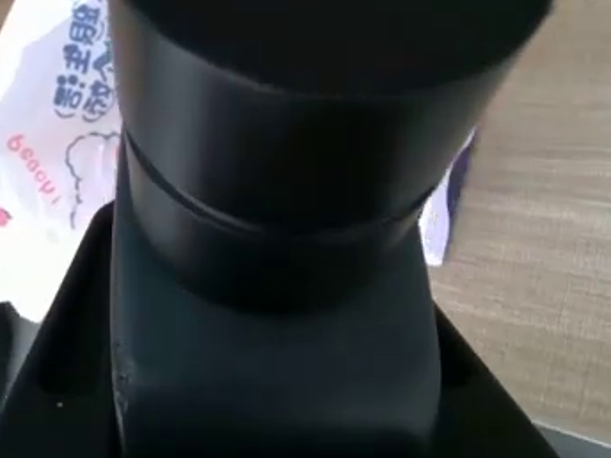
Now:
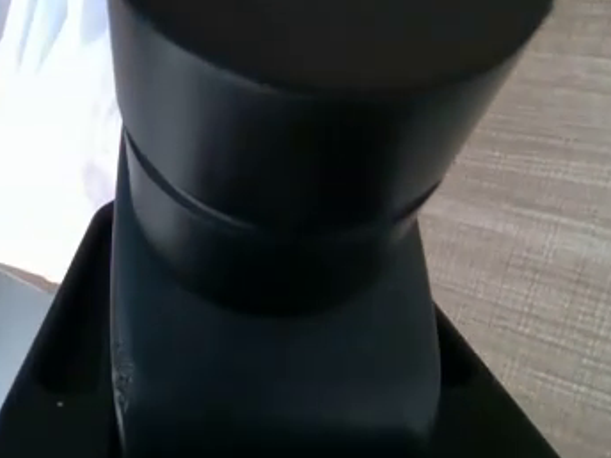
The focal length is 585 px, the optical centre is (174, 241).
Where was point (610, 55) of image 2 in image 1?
out of view
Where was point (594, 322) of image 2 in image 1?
out of view
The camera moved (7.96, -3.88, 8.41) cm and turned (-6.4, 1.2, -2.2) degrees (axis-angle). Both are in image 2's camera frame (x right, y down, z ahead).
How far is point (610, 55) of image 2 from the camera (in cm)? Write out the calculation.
Same point in image 1: out of view, so can't triangulate
Estimated depth ≈ 24.2 cm
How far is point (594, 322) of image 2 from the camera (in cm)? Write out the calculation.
Same point in image 1: out of view, so can't triangulate
Estimated depth ≈ 24.0 cm
